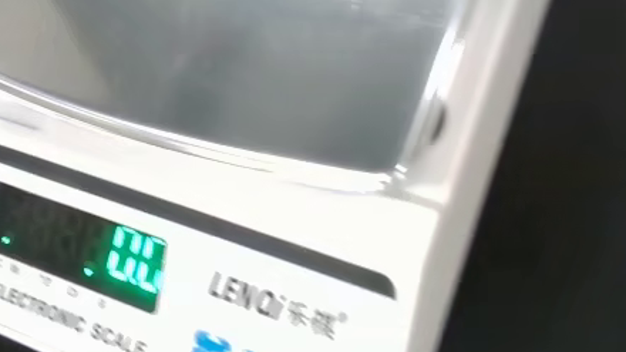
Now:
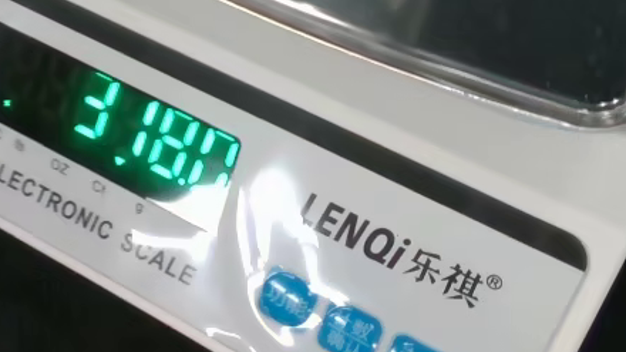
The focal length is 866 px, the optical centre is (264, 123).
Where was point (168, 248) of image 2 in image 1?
[125, 331]
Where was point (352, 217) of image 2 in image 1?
[244, 285]
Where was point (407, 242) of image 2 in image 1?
[282, 298]
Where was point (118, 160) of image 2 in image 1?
[87, 271]
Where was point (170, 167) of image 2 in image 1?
[122, 270]
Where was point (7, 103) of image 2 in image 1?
[6, 239]
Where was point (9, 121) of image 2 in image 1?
[6, 252]
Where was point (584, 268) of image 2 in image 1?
[395, 298]
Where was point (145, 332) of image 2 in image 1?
out of view
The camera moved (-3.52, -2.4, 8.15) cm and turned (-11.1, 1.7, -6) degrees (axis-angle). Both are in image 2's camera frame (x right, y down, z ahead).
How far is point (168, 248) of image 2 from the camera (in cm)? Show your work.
In image 1: (125, 331)
Lens distortion: small
Corrected for the turn = (125, 331) rotated by (11.1, -1.7, 6) degrees = (90, 144)
Parallax in y = 144 - 248 = -104 px
Pixels from centre = 144 - 123 = 21 px
Depth = (focal length * move down - pixels from centre * move ahead) / parallax = (866 * (-2.4) - 21 * 8.15) / (-104) = (-2078.4 - 171.15) / (-104) = -2249.55 / (-104) = 21.6 cm
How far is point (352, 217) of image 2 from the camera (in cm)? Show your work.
In image 1: (244, 285)
Lens distortion: small
Corrected for the turn = (244, 285) rotated by (11.1, -1.7, 6) degrees = (211, 112)
Parallax in x = 211 - 352 = -141 px
Pixels from centre = 211 - 264 = -53 px
Depth = (focal length * move right - pixels from centre * move ahead) / parallax = (866 * (-3.52) - (-53) * 8.15) / (-141) = (-3048.32 - (-431.95)) / (-141) = -2616.37 / (-141) = 18.6 cm
